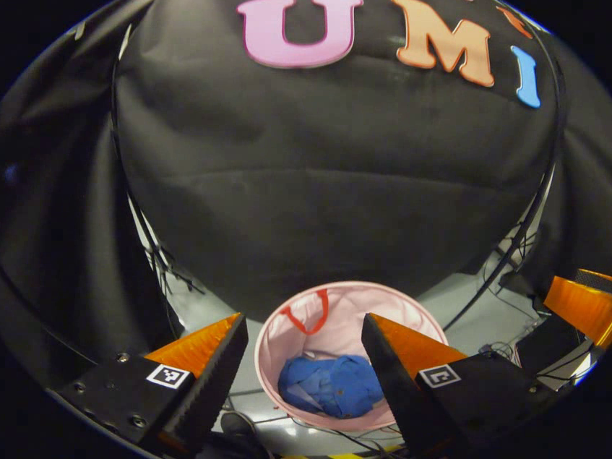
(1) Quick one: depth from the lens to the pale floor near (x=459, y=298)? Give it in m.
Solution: 0.933 meters.
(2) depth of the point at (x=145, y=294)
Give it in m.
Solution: The depth is 0.483 meters.
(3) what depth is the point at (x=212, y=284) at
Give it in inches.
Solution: Somewhere near 30.2 inches.
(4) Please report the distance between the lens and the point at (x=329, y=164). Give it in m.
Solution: Depth: 0.539 meters.
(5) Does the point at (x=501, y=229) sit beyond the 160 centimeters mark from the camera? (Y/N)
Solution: N.
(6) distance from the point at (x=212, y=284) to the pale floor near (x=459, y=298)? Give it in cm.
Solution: It's about 114.0 centimeters.
